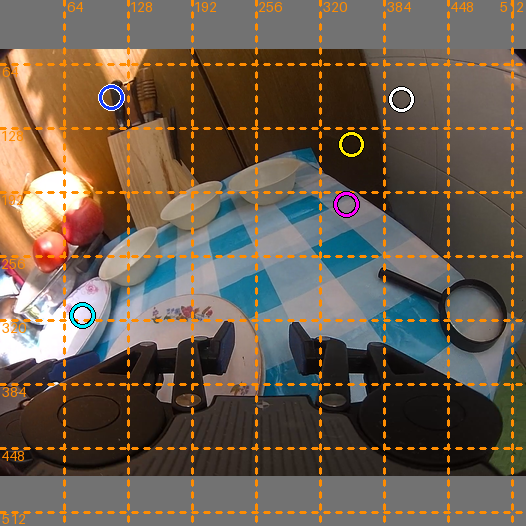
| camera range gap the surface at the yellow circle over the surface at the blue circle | 20.2 cm |
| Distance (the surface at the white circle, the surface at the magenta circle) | 36.4 cm |
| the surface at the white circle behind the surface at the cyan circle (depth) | 5.3 cm |
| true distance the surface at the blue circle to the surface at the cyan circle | 42.6 cm |
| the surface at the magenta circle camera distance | 31.1 cm |
